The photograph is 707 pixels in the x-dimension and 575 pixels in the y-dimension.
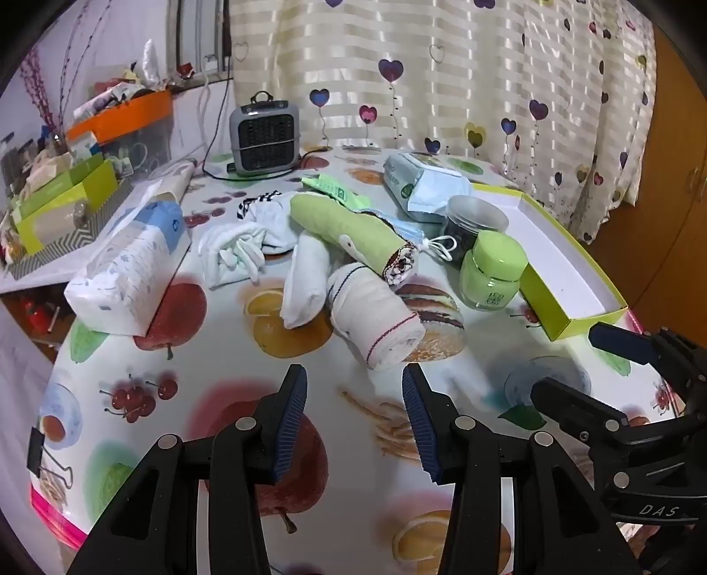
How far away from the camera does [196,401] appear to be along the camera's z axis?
16.2 cm

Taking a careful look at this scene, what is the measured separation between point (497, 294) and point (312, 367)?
0.543 ft

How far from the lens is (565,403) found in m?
0.087

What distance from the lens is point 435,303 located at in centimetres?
24.0

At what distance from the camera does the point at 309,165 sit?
0.468 meters

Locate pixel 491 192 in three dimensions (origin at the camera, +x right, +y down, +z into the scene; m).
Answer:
(0.234, -0.183, 0.391)

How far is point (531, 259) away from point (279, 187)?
15.08 inches

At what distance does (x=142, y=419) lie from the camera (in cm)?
14.3

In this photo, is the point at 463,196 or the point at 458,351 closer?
the point at 458,351

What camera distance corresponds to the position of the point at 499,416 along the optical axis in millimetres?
165

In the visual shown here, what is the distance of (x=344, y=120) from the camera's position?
21.59 inches

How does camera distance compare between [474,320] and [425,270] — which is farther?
[425,270]

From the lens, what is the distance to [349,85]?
490 mm

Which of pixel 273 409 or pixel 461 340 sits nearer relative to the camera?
pixel 273 409

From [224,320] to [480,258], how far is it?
222mm

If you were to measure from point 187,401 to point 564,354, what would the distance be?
12.98 inches

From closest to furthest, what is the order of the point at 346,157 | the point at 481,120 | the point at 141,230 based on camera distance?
the point at 141,230 → the point at 346,157 → the point at 481,120

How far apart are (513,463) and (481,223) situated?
22.9 cm

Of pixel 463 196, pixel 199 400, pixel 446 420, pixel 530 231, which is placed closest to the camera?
pixel 446 420

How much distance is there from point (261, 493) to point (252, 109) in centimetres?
47.8

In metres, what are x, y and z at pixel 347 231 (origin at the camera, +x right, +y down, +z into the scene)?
(-0.004, -0.051, 0.197)

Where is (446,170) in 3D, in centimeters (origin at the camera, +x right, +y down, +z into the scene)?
(12.1, -16.8, 30.8)

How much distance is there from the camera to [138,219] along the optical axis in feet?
0.642
